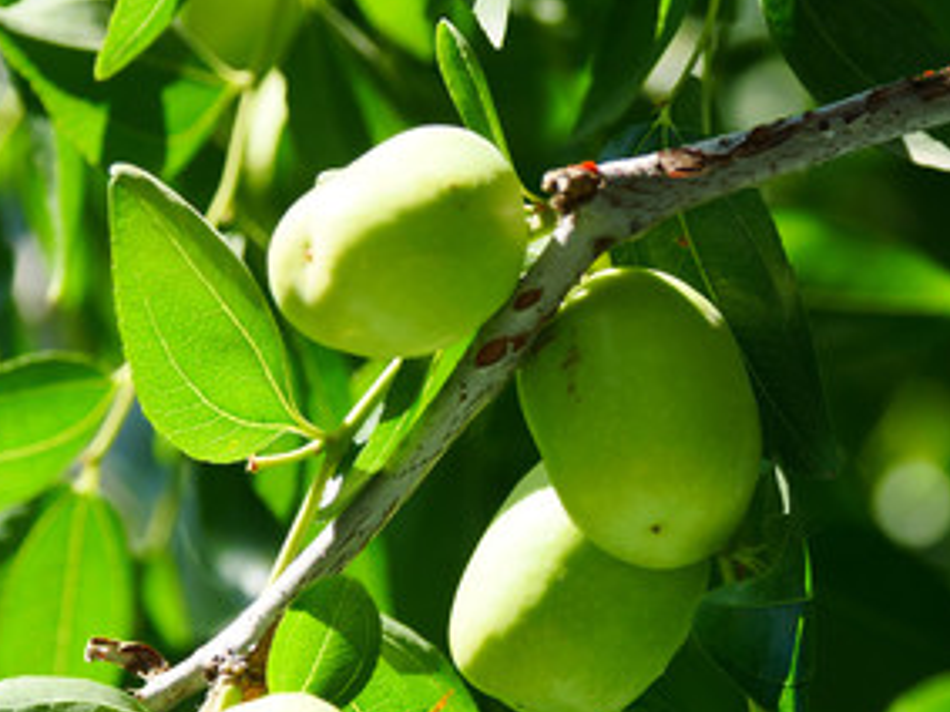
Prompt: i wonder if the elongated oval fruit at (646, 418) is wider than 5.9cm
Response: No

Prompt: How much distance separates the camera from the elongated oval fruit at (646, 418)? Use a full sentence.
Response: The distance between the lens and the elongated oval fruit at (646, 418) is 291mm.

